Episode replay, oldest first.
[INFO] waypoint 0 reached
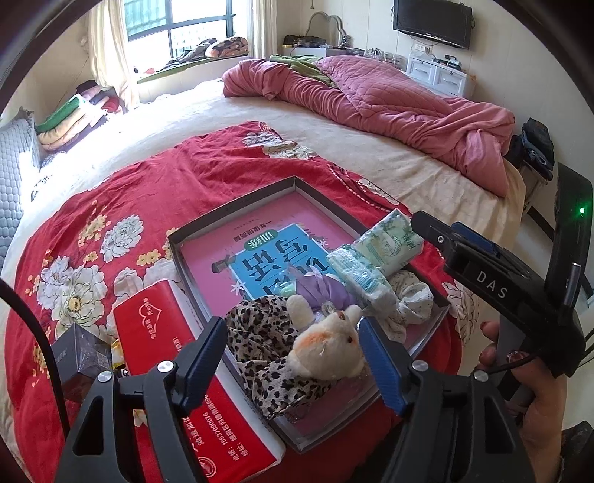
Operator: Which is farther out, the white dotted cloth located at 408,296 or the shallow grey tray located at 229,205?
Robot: The shallow grey tray.
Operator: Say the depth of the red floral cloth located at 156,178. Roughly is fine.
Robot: 43 centimetres.
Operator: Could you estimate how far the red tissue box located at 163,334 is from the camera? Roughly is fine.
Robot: 15 centimetres.
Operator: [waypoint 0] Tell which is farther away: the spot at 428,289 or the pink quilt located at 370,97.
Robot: The pink quilt located at 370,97.
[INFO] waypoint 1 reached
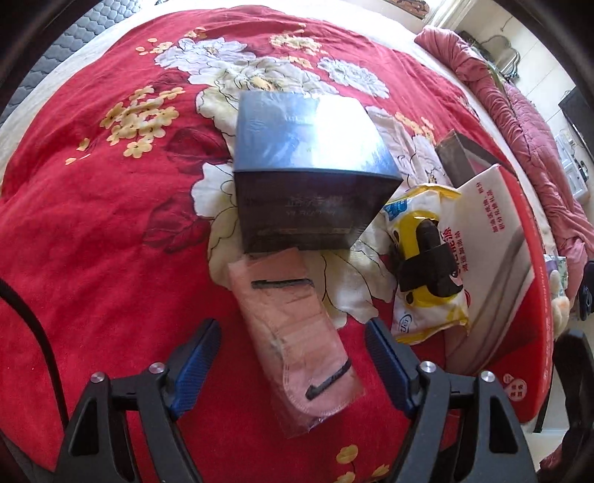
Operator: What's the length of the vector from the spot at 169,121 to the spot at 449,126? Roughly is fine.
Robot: 38 centimetres.
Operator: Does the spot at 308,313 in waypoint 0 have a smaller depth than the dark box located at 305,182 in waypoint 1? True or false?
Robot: False.
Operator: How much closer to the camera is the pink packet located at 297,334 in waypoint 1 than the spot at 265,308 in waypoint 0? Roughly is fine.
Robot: 9 centimetres.
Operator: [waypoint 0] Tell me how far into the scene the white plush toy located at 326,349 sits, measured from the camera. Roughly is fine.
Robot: 15 centimetres.
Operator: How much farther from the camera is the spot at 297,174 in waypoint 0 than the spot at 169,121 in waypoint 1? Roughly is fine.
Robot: 26 centimetres.
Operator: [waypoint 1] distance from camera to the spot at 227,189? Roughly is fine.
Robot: 15 centimetres.
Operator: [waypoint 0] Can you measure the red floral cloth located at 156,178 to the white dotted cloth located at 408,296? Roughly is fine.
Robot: 54 centimetres.
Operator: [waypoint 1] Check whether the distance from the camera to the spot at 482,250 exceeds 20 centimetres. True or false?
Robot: False.
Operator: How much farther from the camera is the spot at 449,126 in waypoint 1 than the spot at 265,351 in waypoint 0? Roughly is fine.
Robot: 9 centimetres.
